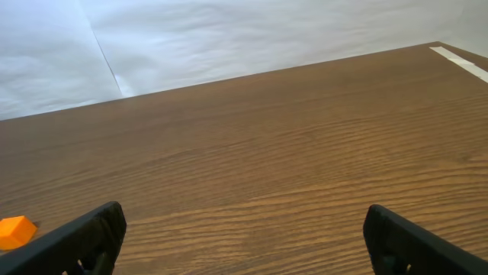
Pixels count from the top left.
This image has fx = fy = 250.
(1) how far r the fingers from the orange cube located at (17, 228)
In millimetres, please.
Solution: approximately 337 millimetres
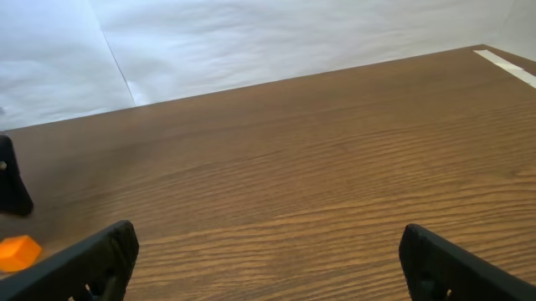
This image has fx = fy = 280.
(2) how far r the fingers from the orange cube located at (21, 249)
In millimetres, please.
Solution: approximately 337 millimetres
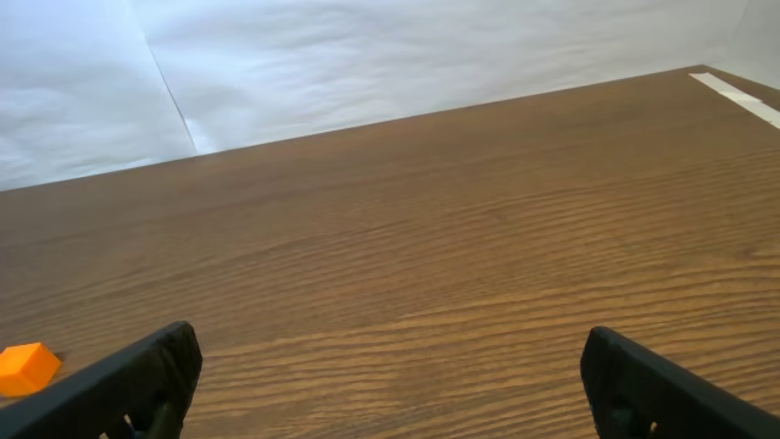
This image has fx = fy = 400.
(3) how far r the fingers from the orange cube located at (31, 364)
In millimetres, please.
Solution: approximately 337 millimetres
